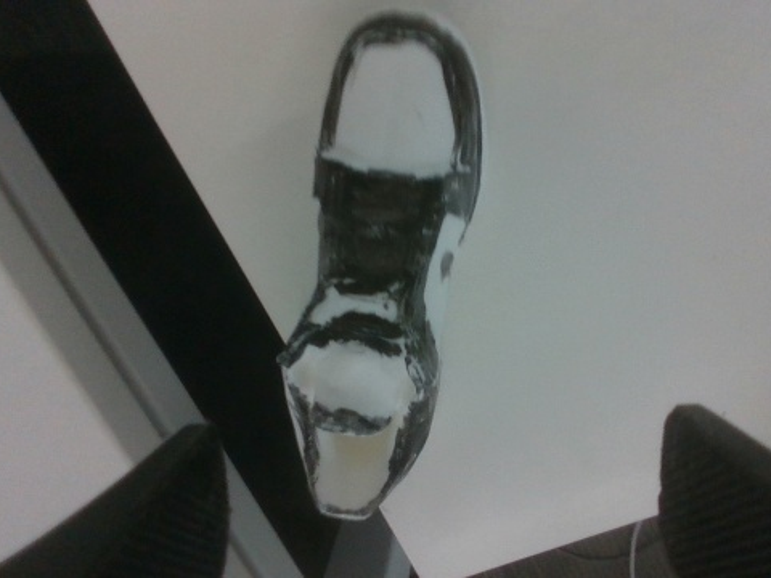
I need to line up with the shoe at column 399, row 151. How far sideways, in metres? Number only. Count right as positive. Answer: -0.010
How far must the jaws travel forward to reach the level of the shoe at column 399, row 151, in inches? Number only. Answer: 4.2
